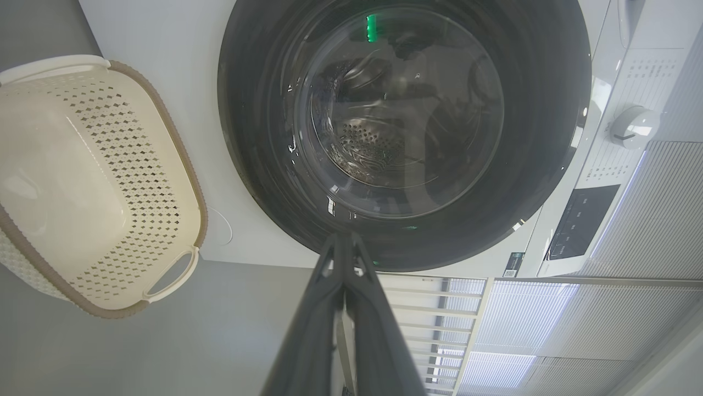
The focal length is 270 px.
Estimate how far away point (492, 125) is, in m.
0.376
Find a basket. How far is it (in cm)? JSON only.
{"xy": [103, 215], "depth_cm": 39.4}
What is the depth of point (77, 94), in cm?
34.2
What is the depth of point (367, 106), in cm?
41.3
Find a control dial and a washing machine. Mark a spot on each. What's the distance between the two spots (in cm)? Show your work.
Control dial: at (635, 125), depth ≈ 33.6 cm
Washing machine: at (433, 125), depth ≈ 40.6 cm
Gap in the image plane ≈ 24.9 cm
Depth gap = 40.6 - 33.6 = 7.0 cm
Distance = sqrt(gap in the image plane^2 + depth gap^2) = sqrt(24.9^2 + 7.0^2) = 25.9 cm
